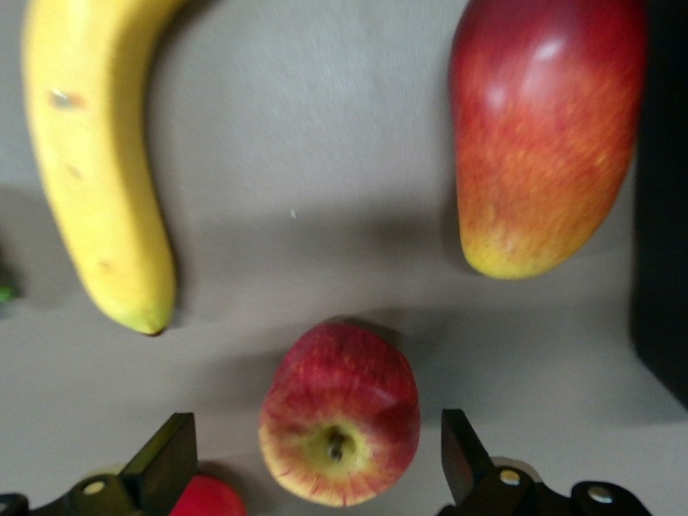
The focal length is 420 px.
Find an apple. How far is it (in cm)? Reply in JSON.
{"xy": [339, 427], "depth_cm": 16.4}
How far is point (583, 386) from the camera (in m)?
0.216
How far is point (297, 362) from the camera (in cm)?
17.9
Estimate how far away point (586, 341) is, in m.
0.209
